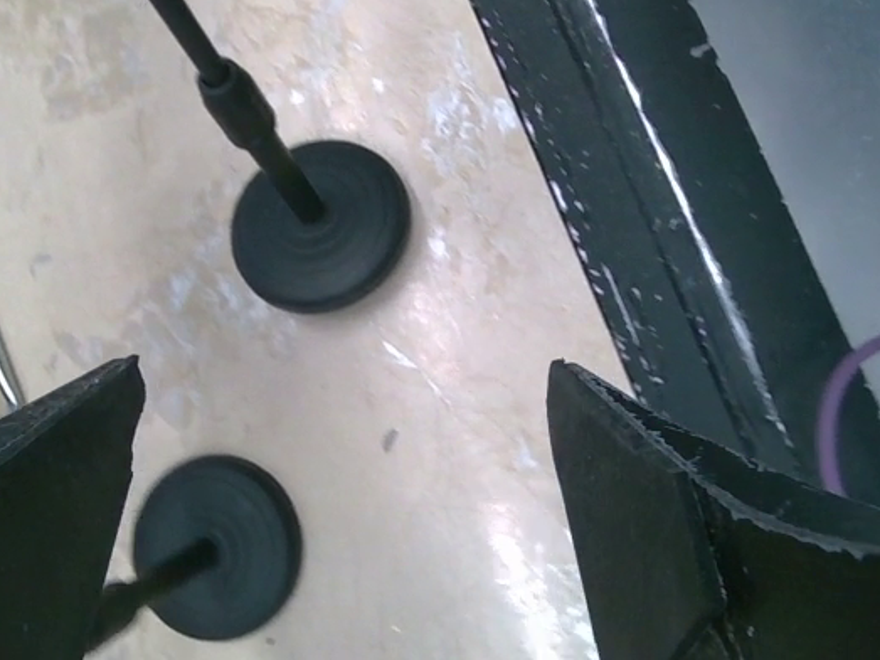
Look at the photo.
my fingertips and the stand at x=325, y=204: how far apart? (in centimeters) Format: JSON
=> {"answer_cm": 29.5}
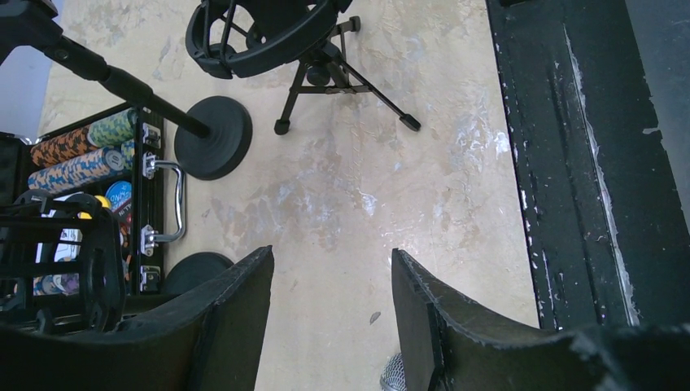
my fingertips and the clip stand at x=214, y=130: how far apart? (in centimeters) Format: JSON
=> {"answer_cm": 33.8}
